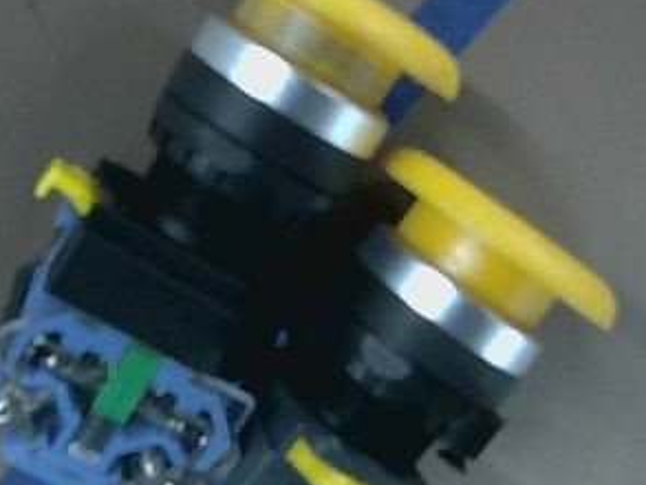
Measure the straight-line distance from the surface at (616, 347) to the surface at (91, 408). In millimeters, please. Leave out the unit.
92
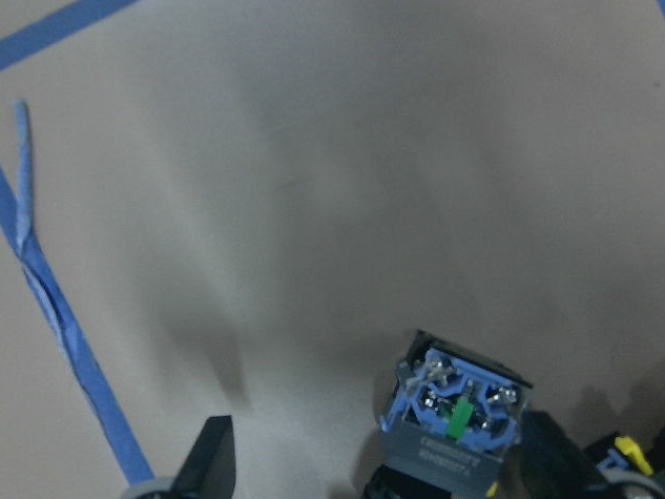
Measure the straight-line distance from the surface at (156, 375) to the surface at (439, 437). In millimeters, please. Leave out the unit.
101
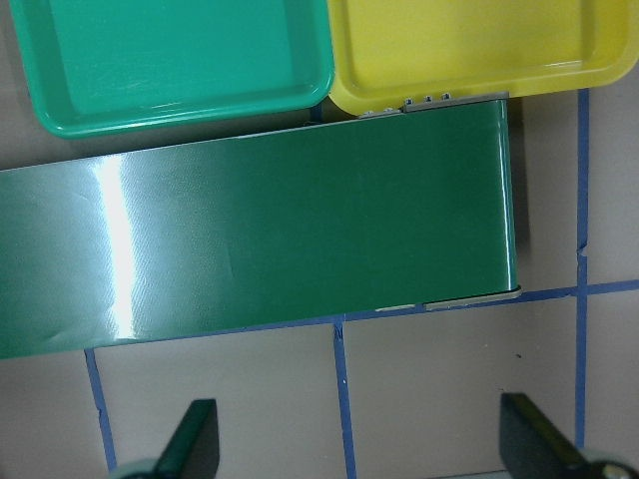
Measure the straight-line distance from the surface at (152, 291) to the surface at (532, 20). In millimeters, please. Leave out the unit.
388
